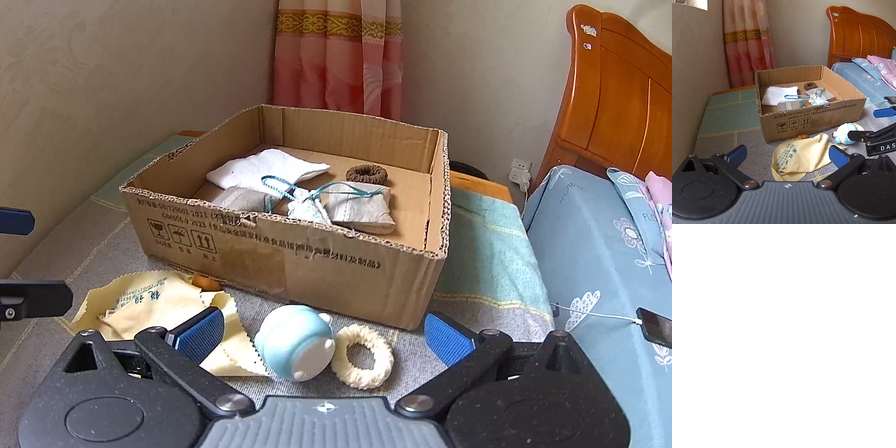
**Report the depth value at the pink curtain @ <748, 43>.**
The depth is 71.8 cm.

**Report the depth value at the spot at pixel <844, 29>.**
The depth is 99.0 cm.

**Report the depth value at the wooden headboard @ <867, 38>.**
The depth is 105.3 cm.

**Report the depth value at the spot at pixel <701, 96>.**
The depth is 37.1 cm.

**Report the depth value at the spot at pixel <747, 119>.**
The depth is 33.7 cm.

